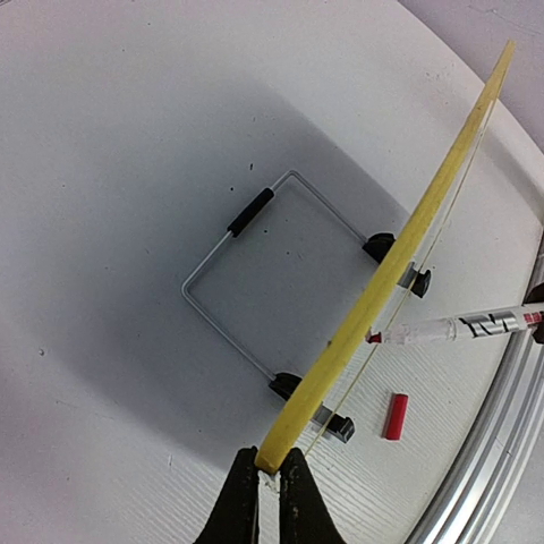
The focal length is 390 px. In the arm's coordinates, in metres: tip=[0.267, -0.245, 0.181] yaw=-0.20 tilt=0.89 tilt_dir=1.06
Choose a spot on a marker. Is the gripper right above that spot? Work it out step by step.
Marker: pixel (516, 317)
Going straight down, the gripper lands at: (184, 430)
Gap right in the image ≈ 0.095 m
Gap up in the image ≈ 0.042 m
Image right, in the arm's axes = (cos(yaw), sin(yaw)) = (cos(-0.20), sin(-0.20)) = (0.980, -0.199)
Image up, in the arm's axes = (-sin(yaw), cos(yaw)) = (0.199, 0.980)
Move = gap right × image right + gap up × image up = 0.095 × (0.980, -0.199) + 0.042 × (0.199, 0.980) = (0.101, 0.022) m
Goal = tip + move = (0.267, -0.245) + (0.101, 0.022) = (0.368, -0.223) m
Length of the move = √(0.101² + 0.022²) = 0.103 m
Lined up (within 0.02 m)? 0.103 ≥ 0.02, so no
